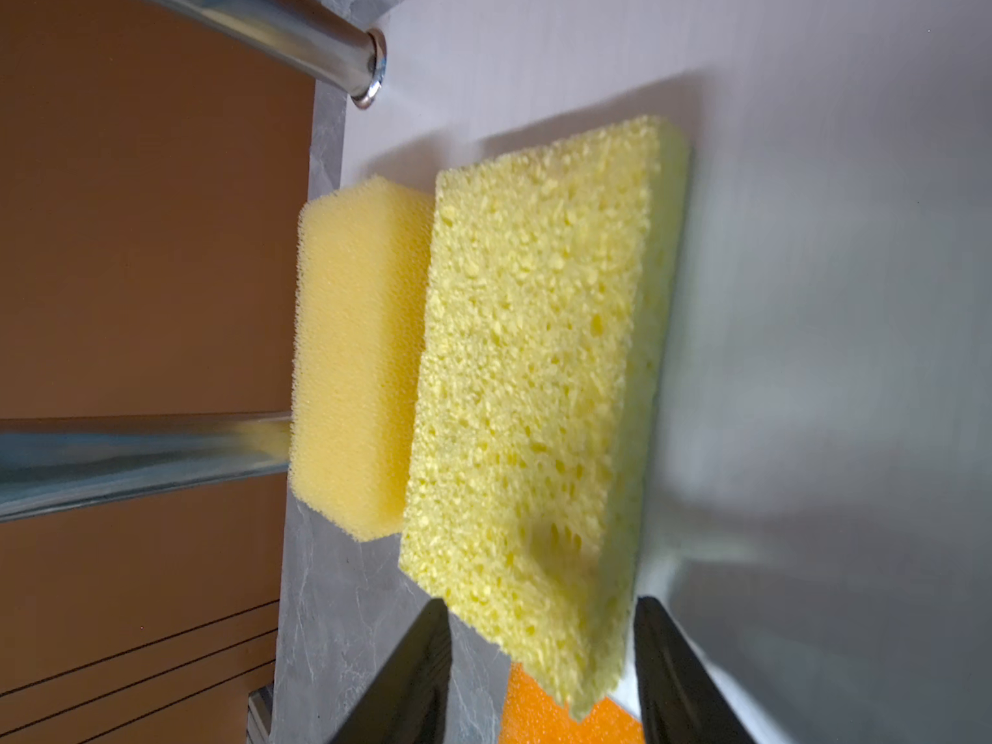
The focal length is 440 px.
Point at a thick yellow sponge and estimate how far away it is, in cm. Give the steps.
Location: (558, 223)
Edges: (502, 648), (567, 139)
Span in pixels = √((567 − 502)² + (648 − 139)²) = 513 px
True span ≈ 12.0 cm
Distance = focal length × true span ÷ span in pixels = 440 × 12.0 ÷ 513 = 10.3 cm
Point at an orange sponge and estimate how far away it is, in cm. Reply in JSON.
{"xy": [545, 741], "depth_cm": 18.4}
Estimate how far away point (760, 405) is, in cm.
8.9
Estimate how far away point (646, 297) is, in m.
0.093
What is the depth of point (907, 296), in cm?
7.3
